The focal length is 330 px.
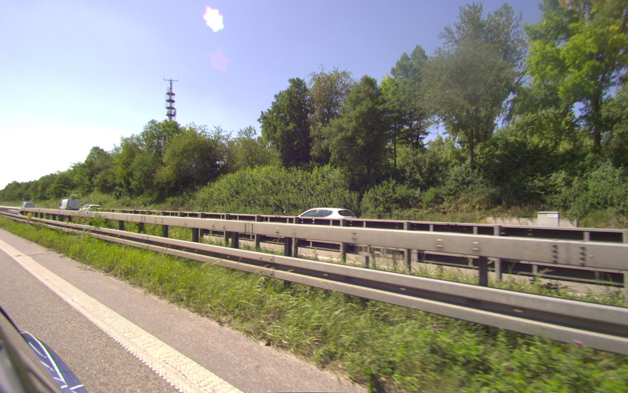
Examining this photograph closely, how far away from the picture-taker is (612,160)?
21582 millimetres

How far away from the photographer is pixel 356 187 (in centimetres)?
3260

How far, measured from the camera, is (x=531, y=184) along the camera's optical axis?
22875mm

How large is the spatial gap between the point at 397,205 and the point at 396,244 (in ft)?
48.6

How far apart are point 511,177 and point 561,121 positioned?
2504cm

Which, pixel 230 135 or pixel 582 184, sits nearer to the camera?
pixel 582 184

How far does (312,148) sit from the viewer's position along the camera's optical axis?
127ft

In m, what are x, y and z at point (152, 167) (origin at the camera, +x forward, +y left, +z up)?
(62.94, 30.13, 5.31)

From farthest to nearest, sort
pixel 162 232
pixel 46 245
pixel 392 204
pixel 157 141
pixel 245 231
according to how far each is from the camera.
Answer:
1. pixel 157 141
2. pixel 392 204
3. pixel 245 231
4. pixel 46 245
5. pixel 162 232

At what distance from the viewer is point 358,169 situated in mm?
32663

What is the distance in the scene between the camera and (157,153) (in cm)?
6584

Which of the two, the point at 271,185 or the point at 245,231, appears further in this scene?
the point at 271,185

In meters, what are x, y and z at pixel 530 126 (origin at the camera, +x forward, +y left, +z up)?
(49.55, -33.65, 10.21)

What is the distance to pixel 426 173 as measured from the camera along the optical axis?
96.3 ft

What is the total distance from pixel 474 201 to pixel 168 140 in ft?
185

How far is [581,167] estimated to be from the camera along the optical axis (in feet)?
71.9

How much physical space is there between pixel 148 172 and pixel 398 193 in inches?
1999

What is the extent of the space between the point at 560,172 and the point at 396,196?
1162 cm

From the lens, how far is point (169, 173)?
2136 inches

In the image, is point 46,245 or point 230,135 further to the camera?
point 230,135

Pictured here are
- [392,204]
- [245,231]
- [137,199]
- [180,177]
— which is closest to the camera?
[245,231]

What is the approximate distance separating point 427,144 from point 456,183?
7163 mm

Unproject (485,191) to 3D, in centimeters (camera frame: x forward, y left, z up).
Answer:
(2507, -1353, 31)
